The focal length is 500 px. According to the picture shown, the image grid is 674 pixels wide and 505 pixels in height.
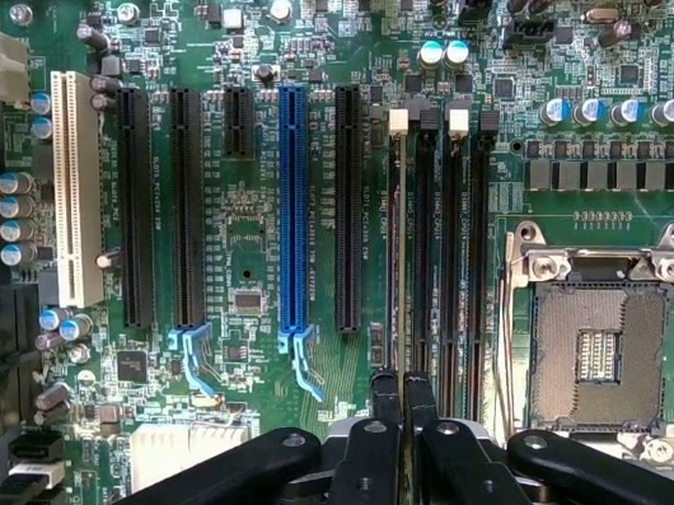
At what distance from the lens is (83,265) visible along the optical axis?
188 millimetres

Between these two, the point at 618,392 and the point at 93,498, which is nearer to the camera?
the point at 618,392

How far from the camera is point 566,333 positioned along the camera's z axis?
18.8cm

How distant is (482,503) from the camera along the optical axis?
7.8 centimetres

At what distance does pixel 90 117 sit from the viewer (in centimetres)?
18.9

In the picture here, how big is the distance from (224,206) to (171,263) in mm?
31

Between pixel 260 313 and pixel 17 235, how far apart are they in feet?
0.32

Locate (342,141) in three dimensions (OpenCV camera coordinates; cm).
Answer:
(0.2, -4.1, 18.2)

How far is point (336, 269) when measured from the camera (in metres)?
0.19

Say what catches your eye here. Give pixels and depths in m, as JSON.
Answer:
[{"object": "ram", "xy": [397, 246], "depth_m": 0.190}]

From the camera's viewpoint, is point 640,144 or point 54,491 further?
point 54,491

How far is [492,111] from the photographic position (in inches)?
6.54

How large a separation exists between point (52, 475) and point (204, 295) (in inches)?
3.73

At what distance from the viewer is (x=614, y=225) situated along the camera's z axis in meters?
0.18

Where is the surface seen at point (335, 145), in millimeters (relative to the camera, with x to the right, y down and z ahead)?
(-1, -39, 184)

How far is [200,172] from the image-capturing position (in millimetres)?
193

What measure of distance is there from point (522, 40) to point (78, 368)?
0.700ft
